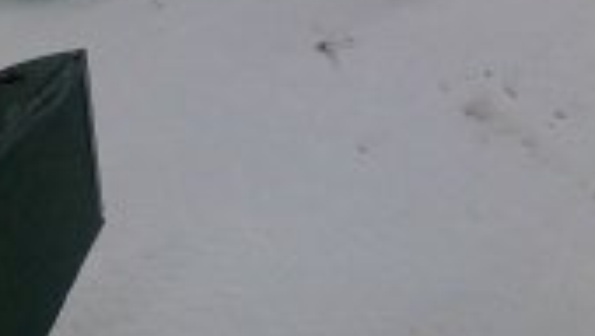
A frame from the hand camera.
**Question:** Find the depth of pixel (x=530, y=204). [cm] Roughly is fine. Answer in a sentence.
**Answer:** Pixel (x=530, y=204) lies at roughly 20 cm from the camera.

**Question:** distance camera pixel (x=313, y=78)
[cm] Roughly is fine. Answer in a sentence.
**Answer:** Along the camera's viewing axis, pixel (x=313, y=78) is 23 cm out.

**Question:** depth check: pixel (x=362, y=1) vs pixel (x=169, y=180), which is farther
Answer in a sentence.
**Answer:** When pixel (x=362, y=1) and pixel (x=169, y=180) are compared by camera distance, the farther is pixel (x=362, y=1).

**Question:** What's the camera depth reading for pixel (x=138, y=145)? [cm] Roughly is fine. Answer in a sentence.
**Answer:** Measured from the camera, pixel (x=138, y=145) is 21 cm away.

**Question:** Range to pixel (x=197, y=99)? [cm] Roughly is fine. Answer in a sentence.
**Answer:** From the viewpoint of this photo, pixel (x=197, y=99) is 22 cm away.

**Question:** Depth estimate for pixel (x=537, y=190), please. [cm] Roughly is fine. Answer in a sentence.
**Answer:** From the viewpoint of this photo, pixel (x=537, y=190) is 21 cm away.

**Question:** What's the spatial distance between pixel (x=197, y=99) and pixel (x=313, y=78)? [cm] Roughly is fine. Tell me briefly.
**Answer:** Straight-line distance, pixel (x=197, y=99) to pixel (x=313, y=78): 4 cm.

